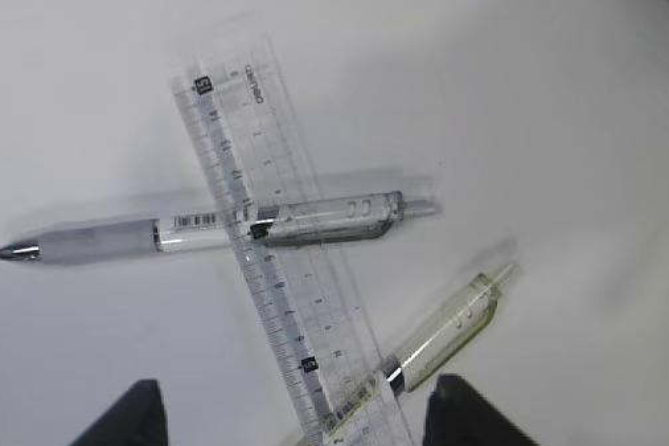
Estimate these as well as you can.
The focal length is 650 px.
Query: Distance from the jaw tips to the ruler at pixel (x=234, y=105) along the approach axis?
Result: Around 12.3cm
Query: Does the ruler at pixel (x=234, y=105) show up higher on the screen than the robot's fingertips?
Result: Yep
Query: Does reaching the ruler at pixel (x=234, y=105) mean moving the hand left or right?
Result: Left
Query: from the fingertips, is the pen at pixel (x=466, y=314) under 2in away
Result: Nope
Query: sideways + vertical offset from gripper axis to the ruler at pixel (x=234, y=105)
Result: 1.8cm left and 3.0cm up
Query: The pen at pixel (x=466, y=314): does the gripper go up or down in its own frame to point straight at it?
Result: Down
